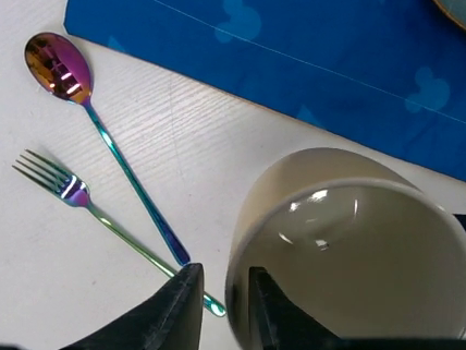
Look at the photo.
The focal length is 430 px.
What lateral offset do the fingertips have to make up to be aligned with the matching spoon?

12.8 cm to the left

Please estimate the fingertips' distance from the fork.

24.6 cm

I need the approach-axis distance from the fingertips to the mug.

4.3 cm

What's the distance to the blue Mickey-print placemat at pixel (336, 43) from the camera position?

31.9 cm

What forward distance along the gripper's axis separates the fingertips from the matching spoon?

19.9 cm

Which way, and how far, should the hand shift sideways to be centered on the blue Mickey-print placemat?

7.6 cm to the right

